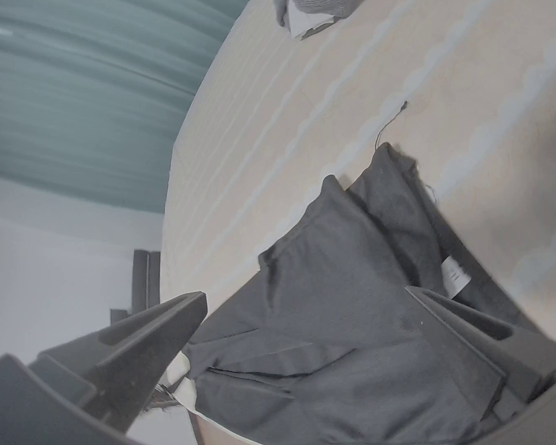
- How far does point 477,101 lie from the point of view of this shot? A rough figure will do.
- Point 477,101 lies at roughly 4 inches from the camera.
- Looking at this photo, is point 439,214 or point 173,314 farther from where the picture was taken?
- Seen from the camera, of point 439,214 and point 173,314 the further one is point 439,214.
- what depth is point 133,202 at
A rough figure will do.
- From where the picture was taken, point 133,202 is about 83 inches away.
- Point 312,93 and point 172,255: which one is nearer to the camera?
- In the depth comparison of point 312,93 and point 172,255, the closer one is point 312,93.
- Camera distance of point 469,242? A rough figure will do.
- The distance between the camera and point 469,242 comes out to 4 inches.
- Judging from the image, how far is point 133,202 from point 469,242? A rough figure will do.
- A string stretched from point 133,202 to point 469,242 would measure 104 inches.
